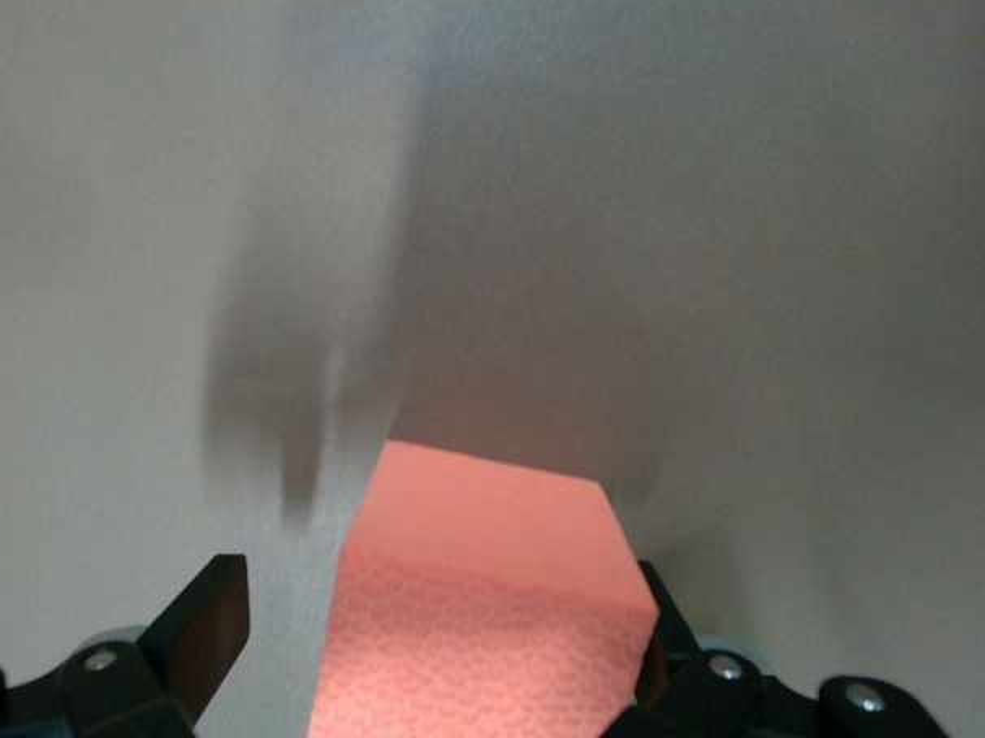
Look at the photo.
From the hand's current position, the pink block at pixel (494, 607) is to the right.
